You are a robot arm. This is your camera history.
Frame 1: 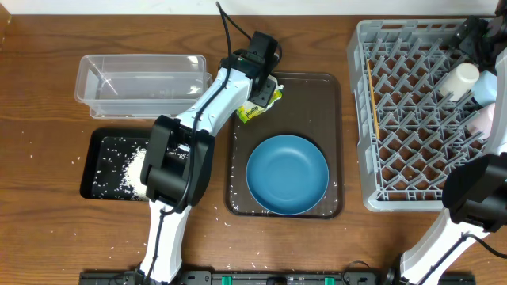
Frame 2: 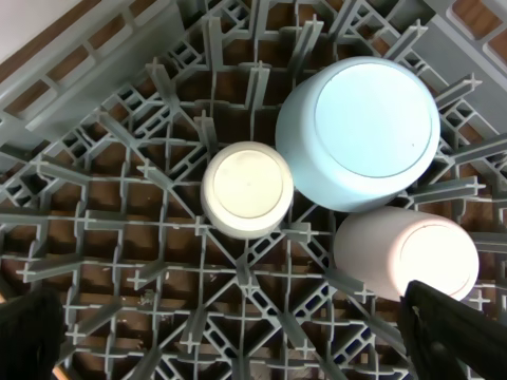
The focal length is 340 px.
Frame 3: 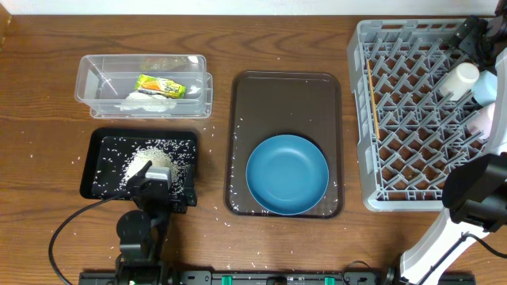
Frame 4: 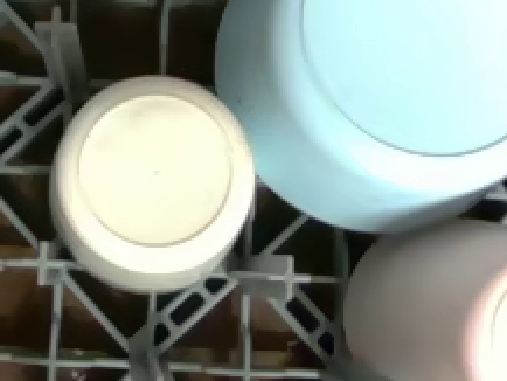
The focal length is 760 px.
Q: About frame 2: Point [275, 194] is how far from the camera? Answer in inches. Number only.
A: 8.7
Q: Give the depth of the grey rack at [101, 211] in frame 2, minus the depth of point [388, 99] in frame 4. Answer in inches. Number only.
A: 2.8
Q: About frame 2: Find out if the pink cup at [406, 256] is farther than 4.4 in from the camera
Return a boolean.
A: True
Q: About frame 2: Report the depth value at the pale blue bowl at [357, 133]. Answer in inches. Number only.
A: 9.3
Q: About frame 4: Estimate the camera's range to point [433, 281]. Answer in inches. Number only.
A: 10.2
